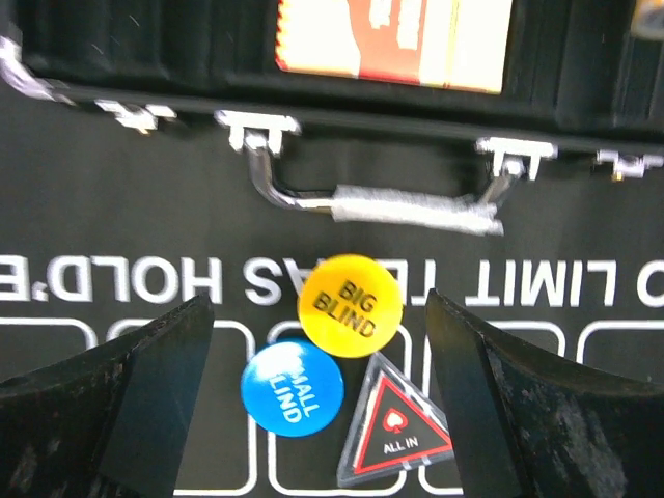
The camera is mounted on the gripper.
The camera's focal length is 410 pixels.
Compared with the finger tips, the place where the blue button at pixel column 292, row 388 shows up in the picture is lower.
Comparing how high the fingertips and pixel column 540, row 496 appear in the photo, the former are higher.
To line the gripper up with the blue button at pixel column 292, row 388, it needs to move 1.5 centimeters left.
